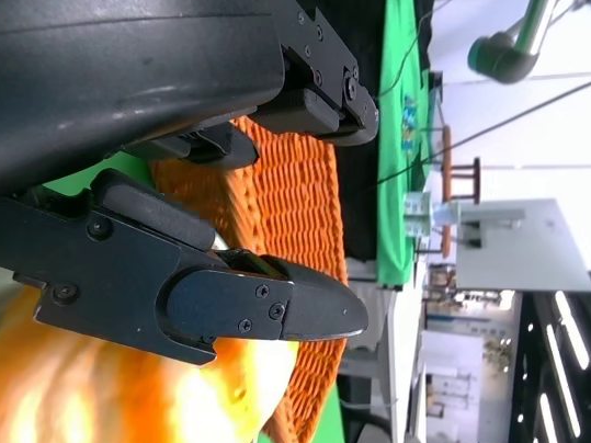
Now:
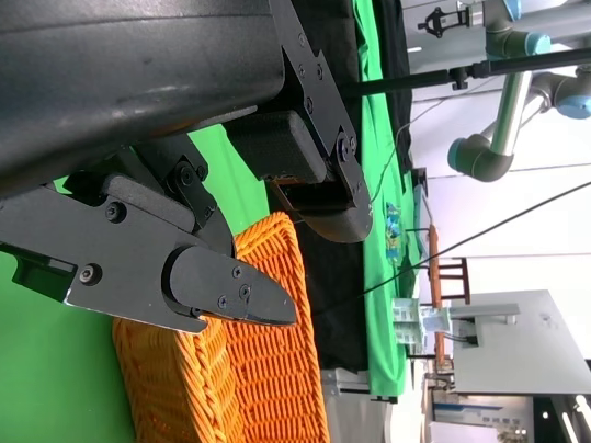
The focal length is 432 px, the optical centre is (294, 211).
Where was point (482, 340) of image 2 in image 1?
[486, 242]
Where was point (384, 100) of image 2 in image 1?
out of view
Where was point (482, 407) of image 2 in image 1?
[472, 319]
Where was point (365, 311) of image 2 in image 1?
[377, 202]
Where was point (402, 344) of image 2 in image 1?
[411, 237]
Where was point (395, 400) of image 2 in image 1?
[400, 288]
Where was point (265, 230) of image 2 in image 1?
hidden
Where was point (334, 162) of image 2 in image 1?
moved
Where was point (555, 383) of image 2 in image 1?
[552, 282]
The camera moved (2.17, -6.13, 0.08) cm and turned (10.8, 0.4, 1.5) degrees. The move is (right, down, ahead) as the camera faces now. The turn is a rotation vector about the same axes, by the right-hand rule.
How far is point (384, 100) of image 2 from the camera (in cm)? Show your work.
Same point in image 1: out of view, so can't triangulate
Depth by eye ≈ 90.6 cm
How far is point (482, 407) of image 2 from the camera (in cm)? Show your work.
Same point in image 1: (472, 319)
Lens distortion: small
With the camera's turn undone = (472, 319) rotated by (-10.8, -0.4, -1.5) degrees = (484, 405)
Shift in x = 484 - 482 = 2 px, too small to triangulate
Depth by eye ≈ 555.7 cm
